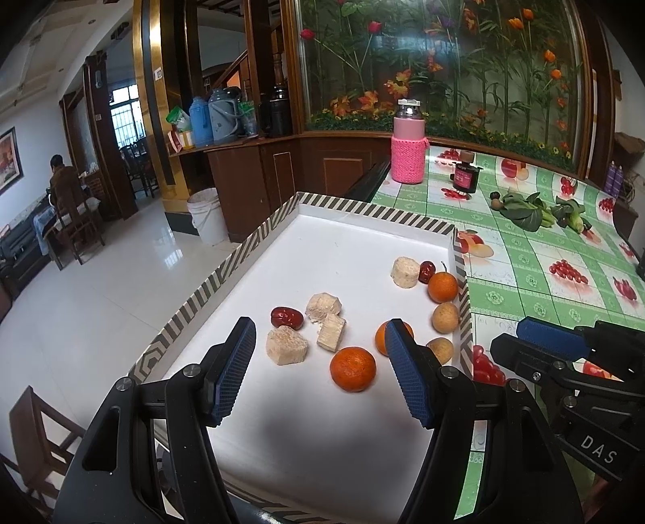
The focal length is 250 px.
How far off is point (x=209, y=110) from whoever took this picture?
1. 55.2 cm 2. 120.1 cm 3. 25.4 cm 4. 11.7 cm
2. 120.1 cm
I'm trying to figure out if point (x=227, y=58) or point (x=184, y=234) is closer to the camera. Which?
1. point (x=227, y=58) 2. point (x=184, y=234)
2. point (x=184, y=234)
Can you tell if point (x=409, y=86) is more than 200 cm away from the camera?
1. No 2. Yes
1. No
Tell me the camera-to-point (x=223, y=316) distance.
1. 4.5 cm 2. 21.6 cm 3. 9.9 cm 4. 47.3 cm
2. 21.6 cm
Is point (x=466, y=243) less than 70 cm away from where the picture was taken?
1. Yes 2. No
1. Yes
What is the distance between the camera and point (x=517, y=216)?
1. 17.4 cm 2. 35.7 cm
2. 35.7 cm
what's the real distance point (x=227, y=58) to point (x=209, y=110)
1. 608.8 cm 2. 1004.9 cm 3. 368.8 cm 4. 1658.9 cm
3. 368.8 cm
